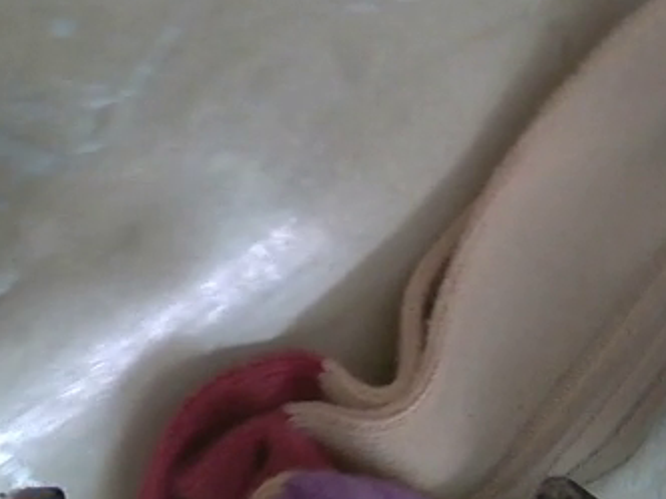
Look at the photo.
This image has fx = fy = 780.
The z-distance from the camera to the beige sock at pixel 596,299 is 17.7 cm.
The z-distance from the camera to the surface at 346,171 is 13.8 cm.
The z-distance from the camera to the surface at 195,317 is 13.1 cm.
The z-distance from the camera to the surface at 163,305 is 12.7 cm.
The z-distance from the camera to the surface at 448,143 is 14.7 cm.
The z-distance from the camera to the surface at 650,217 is 17.8 cm.
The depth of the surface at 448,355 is 15.3 cm.
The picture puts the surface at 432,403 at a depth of 15.2 cm.
